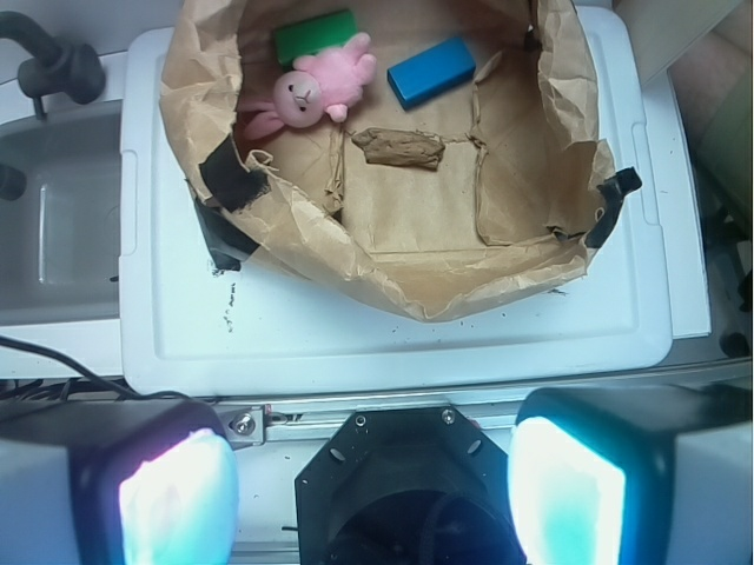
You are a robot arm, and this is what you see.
<question>What is the depth value of the wood chip near <398, 147>? Tell me briefly.</question>
<answer>Looks like 286 mm.</answer>
<question>From the camera, how far is the grey sink near <59, 213>? Tell me briefly.</question>
<answer>I'd say 317 mm.</answer>
<question>What does the wood chip near <398, 147> measure lengthwise? Tell me briefly.</question>
<answer>Roughly 67 mm.</answer>
<question>Please determine how far apart the grey sink near <59, 213> and the wood chip near <398, 147> are. Tell me briefly.</question>
<answer>roughly 291 mm</answer>
<question>Tell me if the wood chip near <398, 147> is wider than 60 mm. Answer yes or no.</question>
<answer>No.</answer>
